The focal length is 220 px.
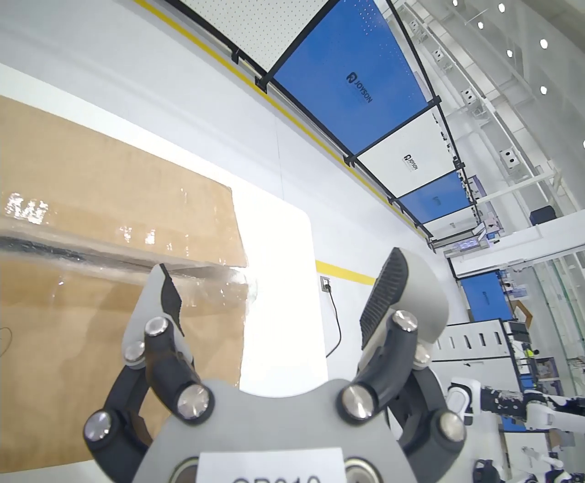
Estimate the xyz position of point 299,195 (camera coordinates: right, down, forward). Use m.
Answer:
(0.114, -0.380, 1.790)

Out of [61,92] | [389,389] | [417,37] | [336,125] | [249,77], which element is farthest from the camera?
[417,37]

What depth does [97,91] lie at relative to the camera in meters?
0.933

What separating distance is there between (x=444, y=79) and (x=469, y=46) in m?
0.964

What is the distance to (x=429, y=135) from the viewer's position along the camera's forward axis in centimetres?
255.7

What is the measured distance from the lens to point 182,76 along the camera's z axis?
4.328ft

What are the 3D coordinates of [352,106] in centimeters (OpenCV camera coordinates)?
(71.1, -144.1, 223.3)

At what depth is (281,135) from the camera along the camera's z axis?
1903 mm

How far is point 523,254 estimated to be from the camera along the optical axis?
14.837ft

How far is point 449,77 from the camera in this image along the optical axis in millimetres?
4937

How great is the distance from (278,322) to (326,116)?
2.468m

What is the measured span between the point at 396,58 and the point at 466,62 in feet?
17.555

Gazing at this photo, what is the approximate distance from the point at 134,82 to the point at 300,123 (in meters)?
1.559

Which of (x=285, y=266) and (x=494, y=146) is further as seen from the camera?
(x=494, y=146)

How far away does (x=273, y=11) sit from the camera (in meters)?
1.481

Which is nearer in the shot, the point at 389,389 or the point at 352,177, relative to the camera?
the point at 389,389

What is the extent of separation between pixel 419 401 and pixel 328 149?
2764mm

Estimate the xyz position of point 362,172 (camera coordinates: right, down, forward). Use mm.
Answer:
(1116, -1016, 3124)

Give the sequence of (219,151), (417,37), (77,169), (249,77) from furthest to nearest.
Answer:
(417,37)
(249,77)
(219,151)
(77,169)

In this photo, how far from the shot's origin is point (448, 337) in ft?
7.609

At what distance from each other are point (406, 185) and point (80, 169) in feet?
13.133

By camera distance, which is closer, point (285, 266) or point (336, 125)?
point (285, 266)

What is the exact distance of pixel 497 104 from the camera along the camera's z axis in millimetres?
4785
